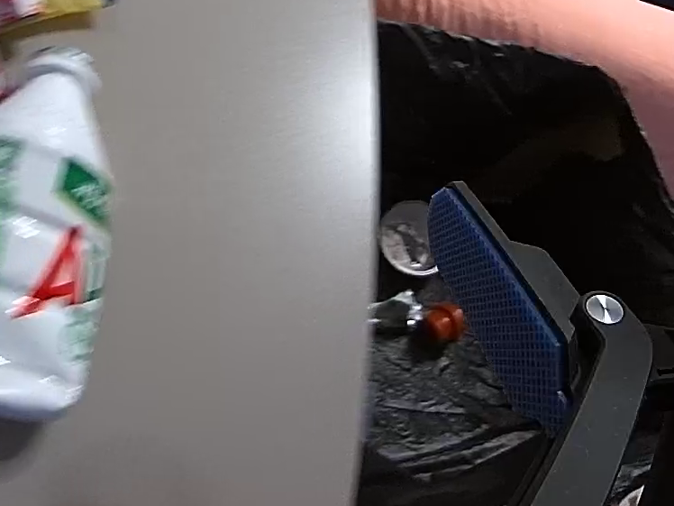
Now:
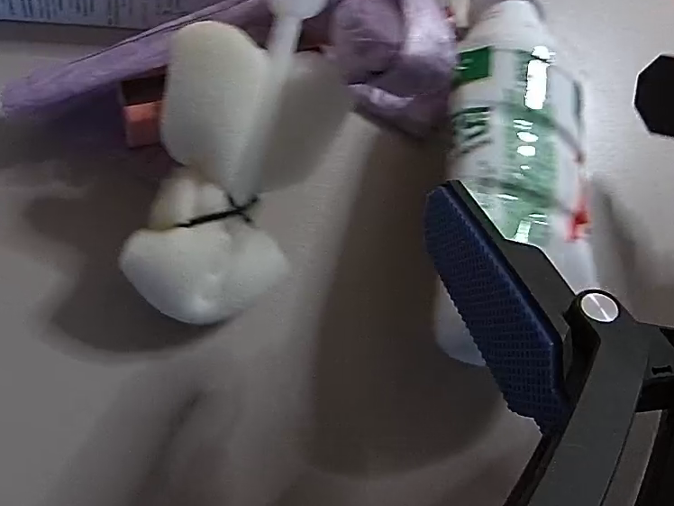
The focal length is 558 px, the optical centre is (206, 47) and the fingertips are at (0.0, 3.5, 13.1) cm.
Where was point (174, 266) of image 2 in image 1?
out of view
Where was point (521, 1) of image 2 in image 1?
[53, 75]
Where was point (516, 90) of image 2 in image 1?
out of view
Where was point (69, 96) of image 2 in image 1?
out of view
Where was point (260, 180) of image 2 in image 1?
out of view
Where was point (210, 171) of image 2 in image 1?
out of view
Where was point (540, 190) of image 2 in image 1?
out of view
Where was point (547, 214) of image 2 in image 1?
out of view
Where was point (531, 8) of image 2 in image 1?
[64, 81]
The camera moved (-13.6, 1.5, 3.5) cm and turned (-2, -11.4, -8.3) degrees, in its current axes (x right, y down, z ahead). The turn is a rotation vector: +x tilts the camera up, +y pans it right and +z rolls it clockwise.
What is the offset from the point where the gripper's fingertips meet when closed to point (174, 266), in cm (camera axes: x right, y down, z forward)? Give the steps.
In image 1: out of view, so can't triangulate
Depth ≈ 12.4 cm
Right of the camera ≈ -0.7 cm
Down from the camera ≈ 5.2 cm
From the fingertips = (right, down, depth) - fingertips = (-0.7, 5.2, 12.4) - (0.0, 3.5, 13.1) = (-0.7, 1.7, -0.7) cm
Between the fingers? maybe
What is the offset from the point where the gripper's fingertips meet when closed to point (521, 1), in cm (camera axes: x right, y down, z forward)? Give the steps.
In image 1: (53, 75)
Lens distortion: too large to triangulate
Depth ≈ 18.7 cm
Right of the camera ≈ 12.0 cm
Down from the camera ≈ -1.8 cm
From the fingertips = (right, down, depth) - fingertips = (12.0, -1.8, 18.7) - (0.0, 3.5, 13.1) = (12.0, -5.3, 5.6) cm
Between the fingers? no
